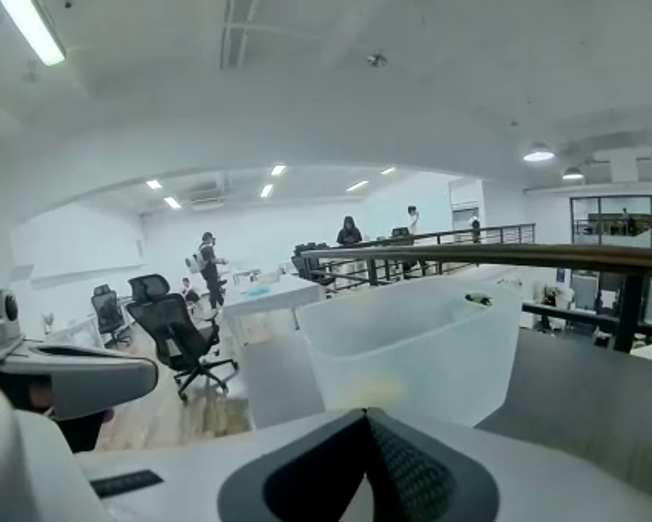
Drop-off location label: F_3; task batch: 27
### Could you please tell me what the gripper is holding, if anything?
Nothing that can be seen

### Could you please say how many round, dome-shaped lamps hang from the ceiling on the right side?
There are two round, dome-shaped lamps.

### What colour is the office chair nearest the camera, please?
The nearest office chair is black.

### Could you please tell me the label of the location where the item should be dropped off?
The item should be dropped off at F_3.

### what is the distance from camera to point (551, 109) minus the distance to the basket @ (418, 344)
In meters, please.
around 2.20 metres

